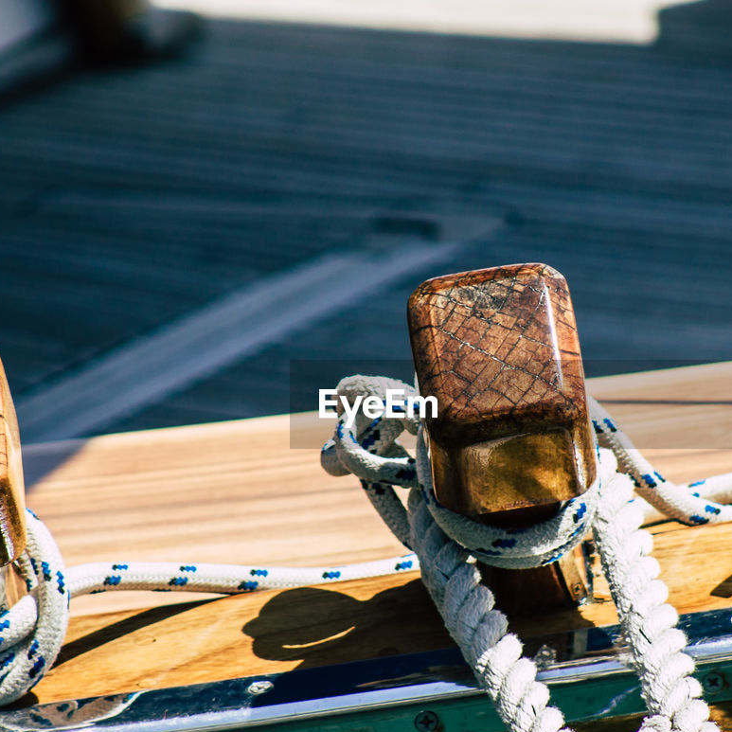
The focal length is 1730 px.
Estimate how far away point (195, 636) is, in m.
0.895
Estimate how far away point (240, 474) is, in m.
1.218
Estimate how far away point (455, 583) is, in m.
0.783
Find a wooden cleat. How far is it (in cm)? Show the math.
Location: (506, 409)
Opposite edges: (479, 271), (542, 605)
Size in the image = √((542 − 479)² + (605 − 271)²) = 340 px
True size ≈ 14.9 cm
Distance = focal length × true size ÷ size in the image = 1730 × 14.9 ÷ 340 = 75.8 cm
